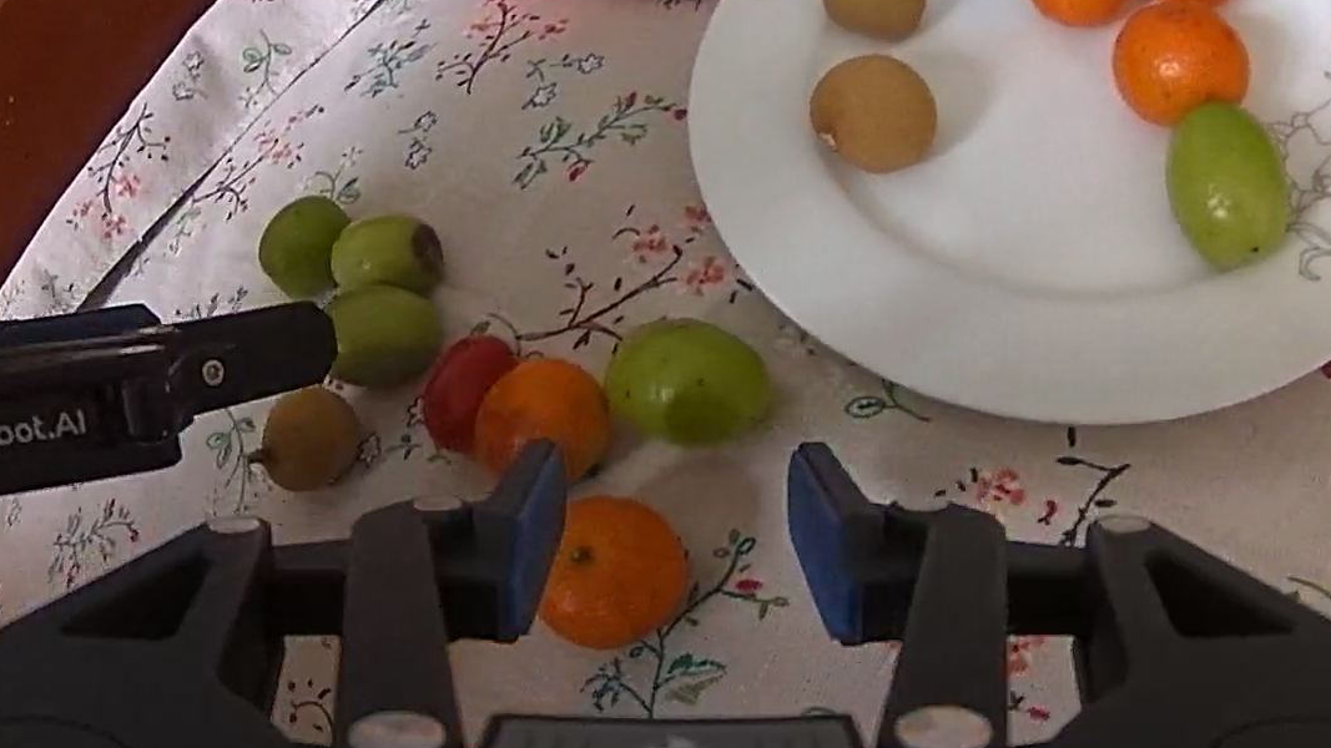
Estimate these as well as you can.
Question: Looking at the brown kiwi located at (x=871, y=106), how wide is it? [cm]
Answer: 3.1 cm

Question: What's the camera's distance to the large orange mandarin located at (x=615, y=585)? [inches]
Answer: 6.8 in

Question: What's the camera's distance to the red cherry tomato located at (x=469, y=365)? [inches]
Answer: 8.8 in

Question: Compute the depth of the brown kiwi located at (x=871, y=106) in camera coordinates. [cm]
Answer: 21.1 cm

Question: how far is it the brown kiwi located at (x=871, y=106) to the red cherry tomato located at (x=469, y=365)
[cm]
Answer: 11.5 cm

